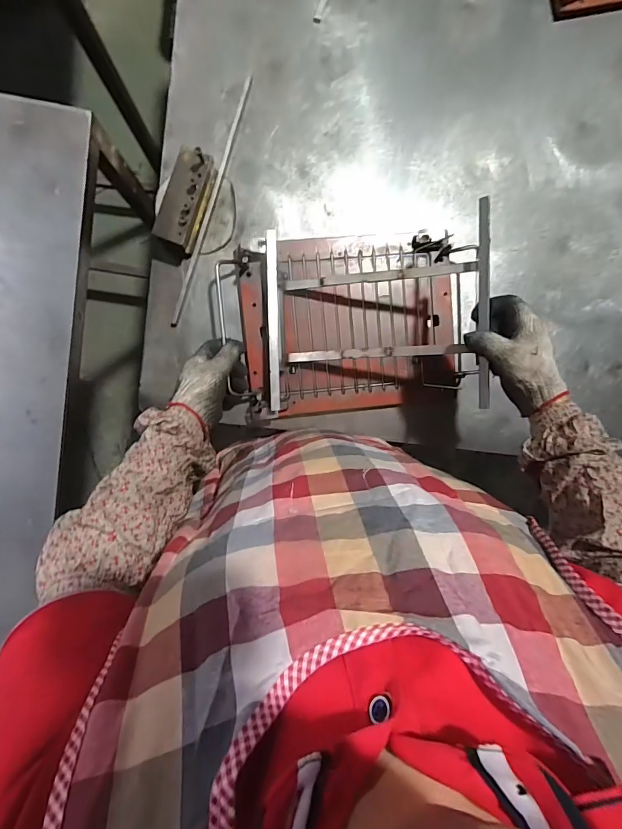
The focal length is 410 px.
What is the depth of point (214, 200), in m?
0.568
